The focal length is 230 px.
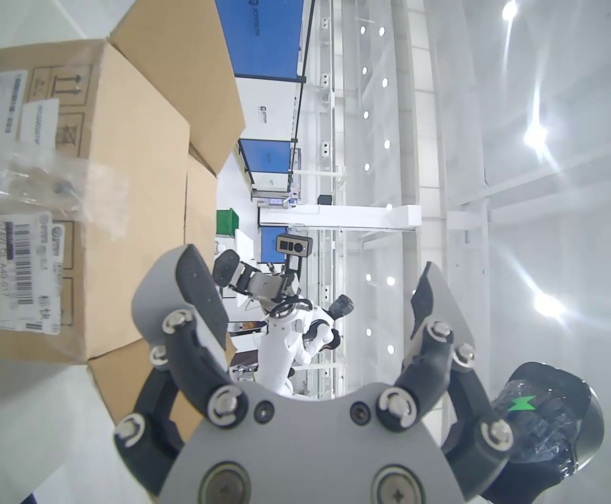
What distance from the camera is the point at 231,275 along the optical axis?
363mm

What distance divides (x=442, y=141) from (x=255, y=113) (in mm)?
4287

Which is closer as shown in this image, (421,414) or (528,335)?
(421,414)

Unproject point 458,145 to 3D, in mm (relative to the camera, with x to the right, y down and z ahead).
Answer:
(3170, -2329, 4854)

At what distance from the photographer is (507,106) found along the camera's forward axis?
145.72 inches

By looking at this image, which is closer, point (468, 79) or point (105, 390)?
point (105, 390)

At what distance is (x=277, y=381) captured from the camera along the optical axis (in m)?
0.541

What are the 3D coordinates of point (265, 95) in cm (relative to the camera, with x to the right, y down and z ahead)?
(-62.4, -205.1, 291.8)

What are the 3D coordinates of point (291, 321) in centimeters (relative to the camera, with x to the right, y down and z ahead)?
(-4.3, 14.6, 47.7)

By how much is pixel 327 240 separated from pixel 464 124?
14.788 feet

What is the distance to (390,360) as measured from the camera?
6.145 metres

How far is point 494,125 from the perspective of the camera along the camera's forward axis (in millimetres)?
3992

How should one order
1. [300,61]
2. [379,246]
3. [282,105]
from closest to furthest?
[300,61], [282,105], [379,246]

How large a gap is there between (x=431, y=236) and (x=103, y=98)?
6.058 m

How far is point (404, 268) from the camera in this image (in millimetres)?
5949

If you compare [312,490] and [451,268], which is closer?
[312,490]

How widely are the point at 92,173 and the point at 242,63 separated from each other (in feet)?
10.295

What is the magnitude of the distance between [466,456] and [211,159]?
0.443 m

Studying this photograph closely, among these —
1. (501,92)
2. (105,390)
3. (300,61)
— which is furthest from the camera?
(501,92)

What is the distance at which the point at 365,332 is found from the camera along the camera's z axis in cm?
681.9

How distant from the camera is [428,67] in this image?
5026 millimetres

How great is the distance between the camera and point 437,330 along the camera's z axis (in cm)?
7.5

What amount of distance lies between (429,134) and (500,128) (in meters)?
1.472
